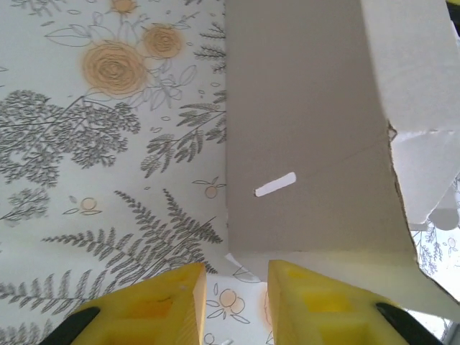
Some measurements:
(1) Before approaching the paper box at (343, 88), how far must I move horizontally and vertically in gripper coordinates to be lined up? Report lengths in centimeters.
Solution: Right 3 centimeters; up 6 centimeters
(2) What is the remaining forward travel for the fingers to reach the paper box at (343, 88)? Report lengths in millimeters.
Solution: 26 millimeters
